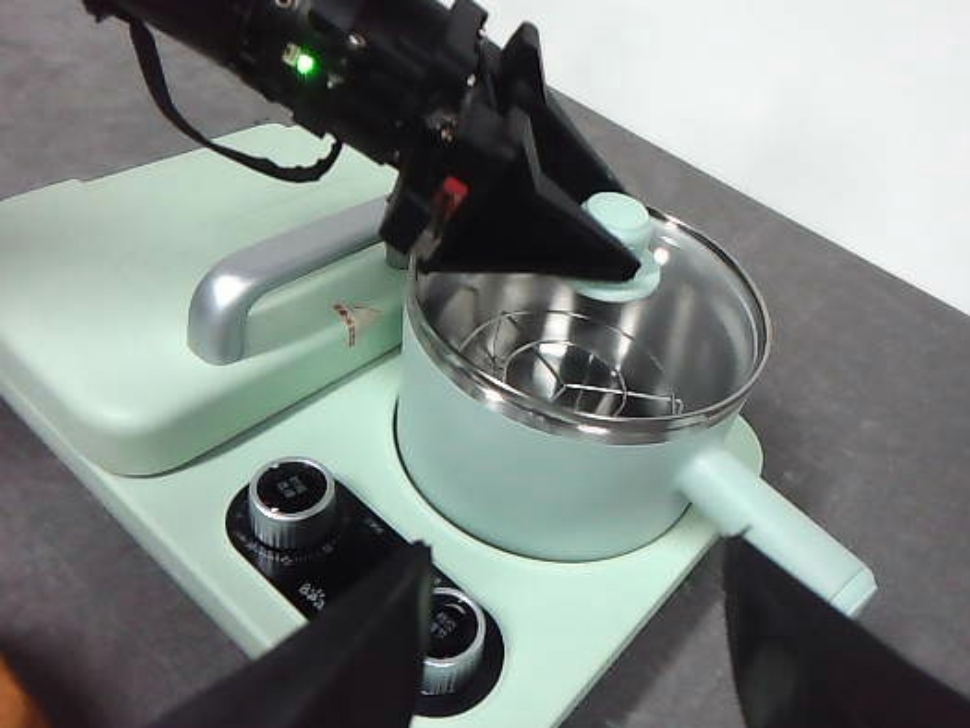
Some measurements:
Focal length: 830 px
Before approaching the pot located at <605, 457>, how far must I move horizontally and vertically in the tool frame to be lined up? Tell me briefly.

It's 1.0 cm right and 7.6 cm down.

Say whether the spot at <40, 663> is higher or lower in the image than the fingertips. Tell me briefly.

In the image, the spot at <40, 663> appears lower than the fingertips.

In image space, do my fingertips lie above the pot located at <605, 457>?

No.

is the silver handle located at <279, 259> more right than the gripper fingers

no

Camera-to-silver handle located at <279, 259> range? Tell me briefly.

Approximately 35.6 cm.

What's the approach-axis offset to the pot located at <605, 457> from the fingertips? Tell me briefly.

About 18.1 cm.

